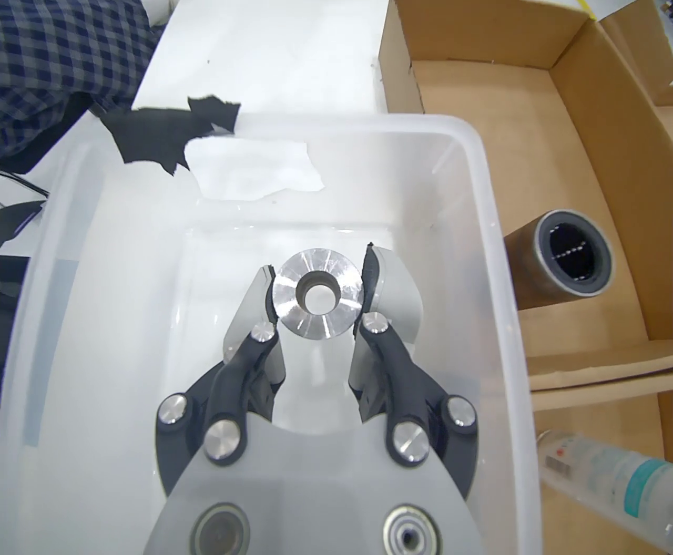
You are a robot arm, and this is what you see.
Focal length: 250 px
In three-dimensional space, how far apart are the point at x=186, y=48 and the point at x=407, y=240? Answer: 32.5 cm
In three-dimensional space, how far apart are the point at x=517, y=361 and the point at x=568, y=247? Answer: 9.7 cm
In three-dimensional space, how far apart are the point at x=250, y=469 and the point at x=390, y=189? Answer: 15.4 cm
